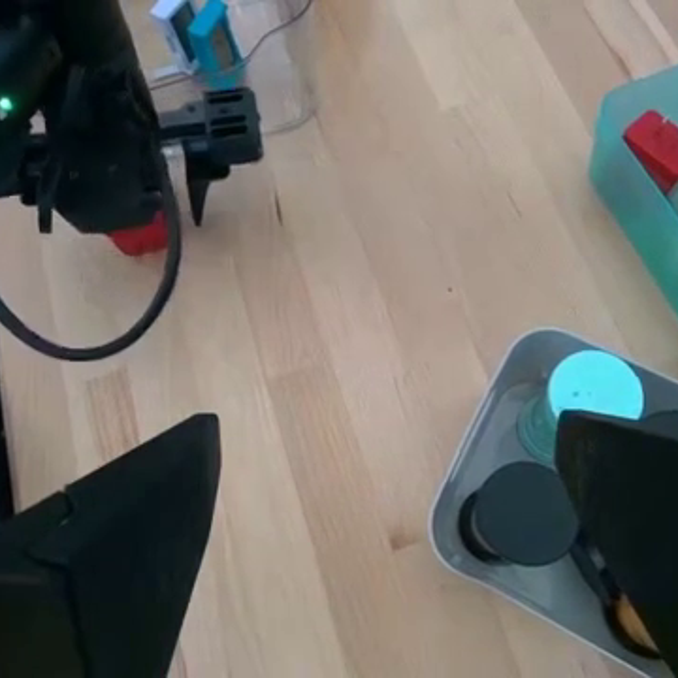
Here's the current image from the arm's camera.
(1) Lateral shift needed to align the end effector with the teal disc at (596, 385)? No need to be exact. Don't use digits.
Solution: Right by eleven centimetres
(2) How far forward, along the gripper's axis, is the teal disc at (596, 385) from the tips of the jaws? No need to be exact. Don't use digits.
Solution: Seventeen centimetres
(3) Estimate the straight-line distance from the gripper tips to the grey tray at (505, 419). No need to be exact. Don't use digits.
Solution: Thirty centimetres
